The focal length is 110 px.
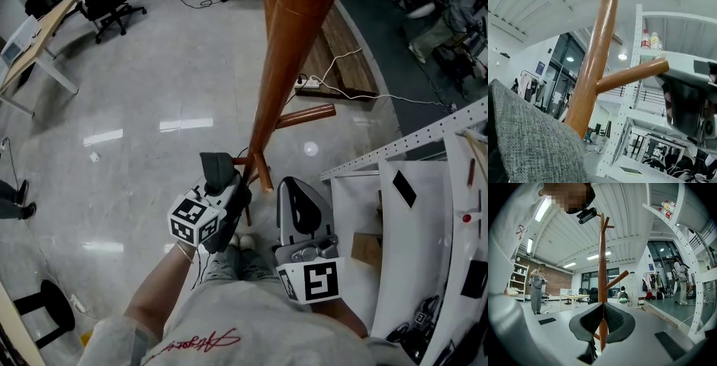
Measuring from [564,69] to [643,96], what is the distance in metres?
4.640

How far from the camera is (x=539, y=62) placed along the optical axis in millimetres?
3447

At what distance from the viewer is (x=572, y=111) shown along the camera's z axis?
0.121 meters

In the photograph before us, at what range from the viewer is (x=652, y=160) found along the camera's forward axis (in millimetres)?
1084

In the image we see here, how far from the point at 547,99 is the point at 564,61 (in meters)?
2.010

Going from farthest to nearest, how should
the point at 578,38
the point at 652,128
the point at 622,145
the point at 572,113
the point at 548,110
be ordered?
1. the point at 578,38
2. the point at 548,110
3. the point at 622,145
4. the point at 652,128
5. the point at 572,113

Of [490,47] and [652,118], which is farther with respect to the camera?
[490,47]

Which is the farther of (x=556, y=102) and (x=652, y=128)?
(x=556, y=102)

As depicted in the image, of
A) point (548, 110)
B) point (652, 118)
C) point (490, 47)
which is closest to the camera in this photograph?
point (652, 118)

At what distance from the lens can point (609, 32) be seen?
0.163 m

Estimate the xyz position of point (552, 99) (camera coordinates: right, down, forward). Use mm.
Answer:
(-2134, 283, 4360)

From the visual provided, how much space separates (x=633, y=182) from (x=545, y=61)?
4.246 metres

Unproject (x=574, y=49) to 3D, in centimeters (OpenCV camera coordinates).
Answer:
(-134.4, -222.8, 563.9)

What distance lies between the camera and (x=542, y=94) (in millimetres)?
3220

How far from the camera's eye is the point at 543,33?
2.571 metres

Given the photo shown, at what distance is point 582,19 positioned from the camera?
2029 mm

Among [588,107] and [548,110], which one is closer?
[588,107]

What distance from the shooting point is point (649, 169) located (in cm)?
79.2

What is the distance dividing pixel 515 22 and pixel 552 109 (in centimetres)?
348.3

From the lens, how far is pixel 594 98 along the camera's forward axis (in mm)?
134

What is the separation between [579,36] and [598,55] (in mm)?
5880

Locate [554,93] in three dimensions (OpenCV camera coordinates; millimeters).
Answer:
(-2049, 36, 4516)

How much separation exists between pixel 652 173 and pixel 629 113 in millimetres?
531
